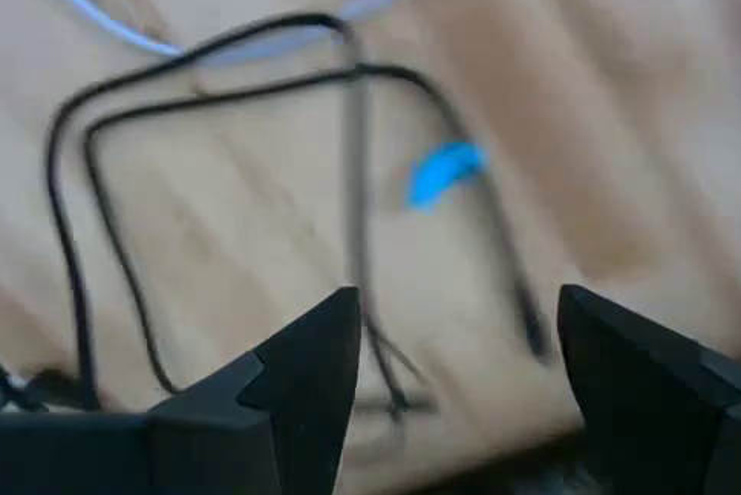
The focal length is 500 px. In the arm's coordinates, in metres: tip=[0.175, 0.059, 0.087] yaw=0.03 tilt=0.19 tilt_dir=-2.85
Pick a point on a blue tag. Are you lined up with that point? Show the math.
Blue tag: pixel (446, 172)
Where the gripper would land: (490, 168)
Gap right in the picture ≈ -0.018 m
Gap up in the picture ≈ -0.001 m
Picture right, in the arm's axes = (cos(yaw), sin(yaw)) = (cos(0.03), sin(0.03)) = (1.000, 0.030)
Picture up, in the arm's axes = (-sin(yaw), cos(yaw)) = (-0.030, 1.000)
Move = gap right × picture right + gap up × picture up = -0.018 × (1.000, 0.030) + (-0.001) × (-0.030, 1.000) = (-0.018, -0.002) m
New position = tip + move = (0.175, 0.059) + (-0.018, -0.002) = (0.157, 0.057) m
Distance to move = √((-0.018)² + (-0.002)²) = 0.018 m
Lined up (within 0.02 m)? 0.018 < 0.02, so yes
